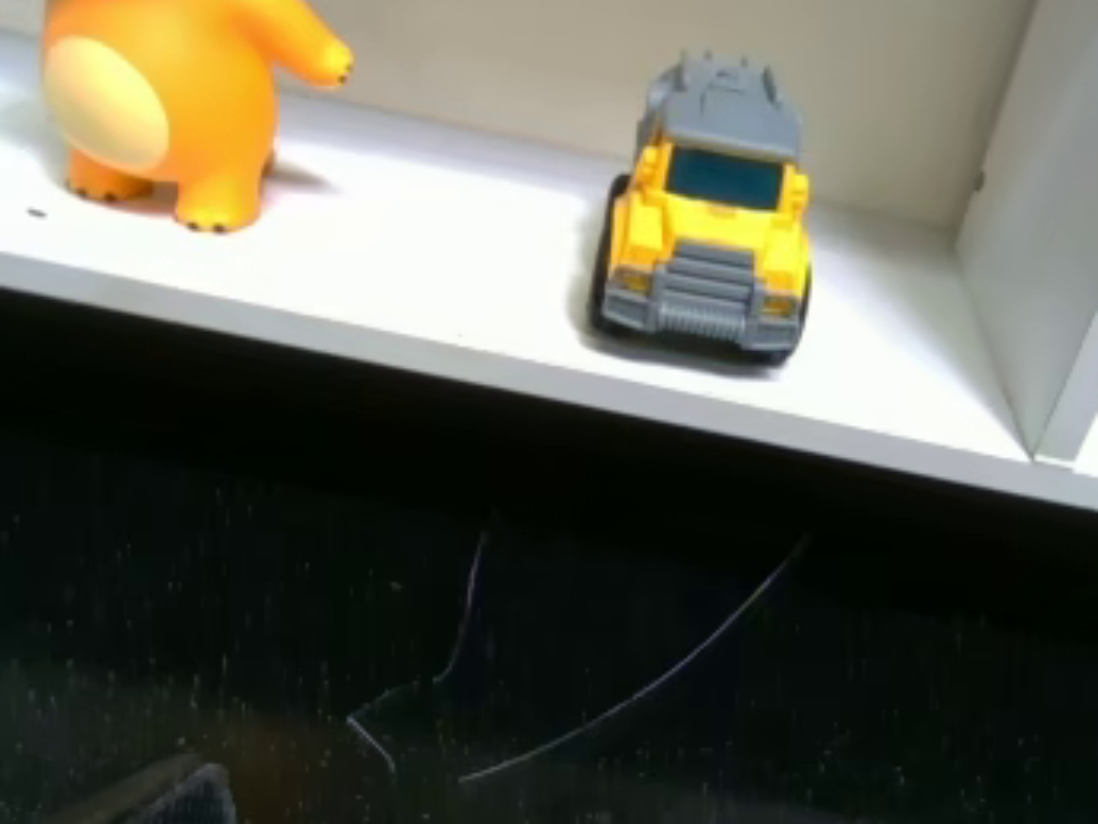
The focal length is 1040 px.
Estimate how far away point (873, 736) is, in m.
0.33
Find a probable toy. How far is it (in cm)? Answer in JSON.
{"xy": [704, 259], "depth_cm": 28.8}
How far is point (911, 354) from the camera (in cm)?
34.5
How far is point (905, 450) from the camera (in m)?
0.30
